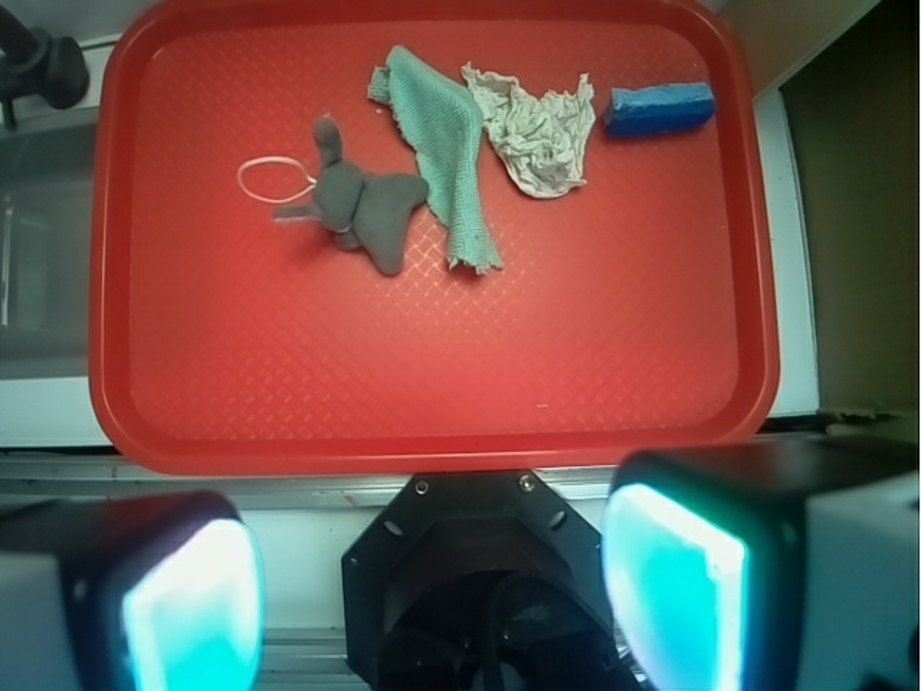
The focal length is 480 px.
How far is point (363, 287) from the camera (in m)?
0.284
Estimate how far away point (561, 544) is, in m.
0.258
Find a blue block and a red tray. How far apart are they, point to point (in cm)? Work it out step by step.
Blue block: pixel (658, 108), depth: about 26.3 cm
Red tray: pixel (433, 418), depth: about 28.1 cm
Gap across the image: about 22.0 cm
Depth gap = 28.1 - 26.3 = 1.8 cm
Straight-line distance = sqrt(gap across the image^2 + depth gap^2) = sqrt(22.0^2 + 1.8^2) = 22.1 cm
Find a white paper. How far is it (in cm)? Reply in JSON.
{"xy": [540, 133], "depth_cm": 26.2}
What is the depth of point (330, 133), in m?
0.231
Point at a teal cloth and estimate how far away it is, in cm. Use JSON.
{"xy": [449, 160], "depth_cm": 27.3}
